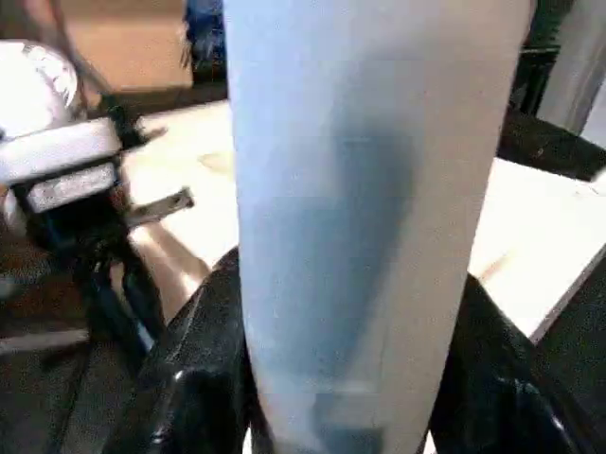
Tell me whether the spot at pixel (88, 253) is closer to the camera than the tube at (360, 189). no
